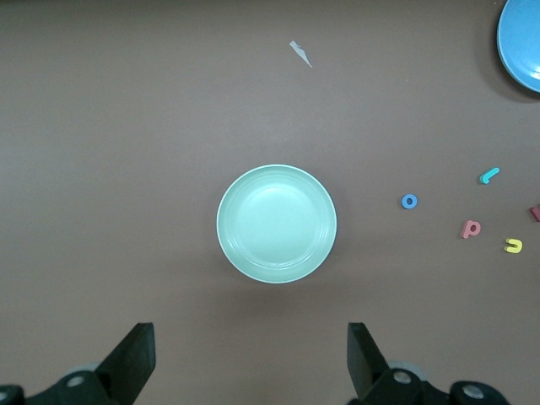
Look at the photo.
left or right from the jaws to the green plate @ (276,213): right
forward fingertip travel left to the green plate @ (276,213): 397 mm
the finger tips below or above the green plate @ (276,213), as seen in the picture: below
